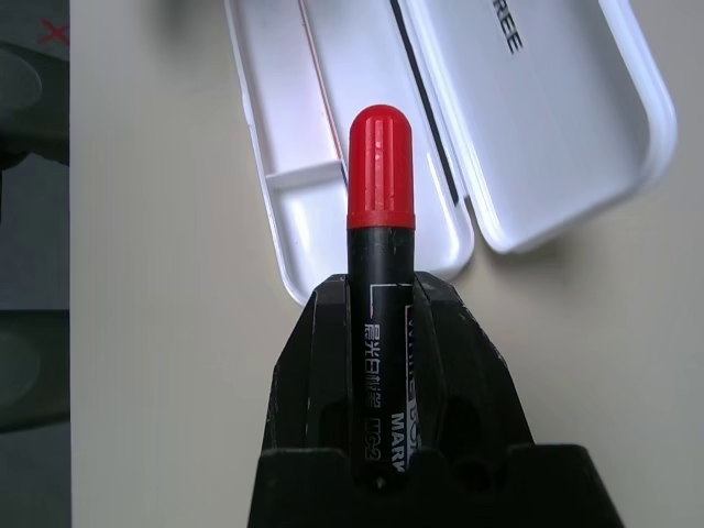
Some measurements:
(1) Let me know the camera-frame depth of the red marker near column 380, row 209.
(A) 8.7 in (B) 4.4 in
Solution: (B)
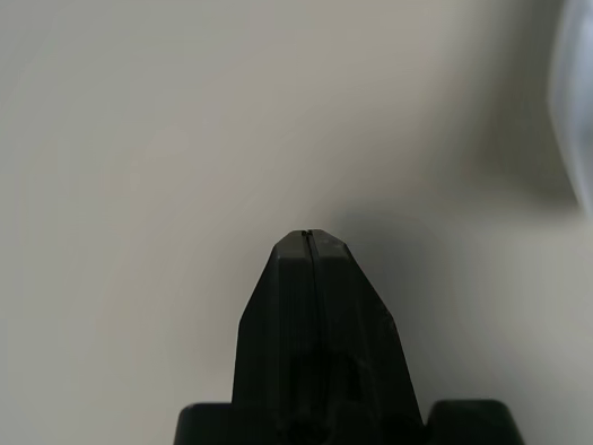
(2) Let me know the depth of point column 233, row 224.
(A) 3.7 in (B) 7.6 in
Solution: (B)
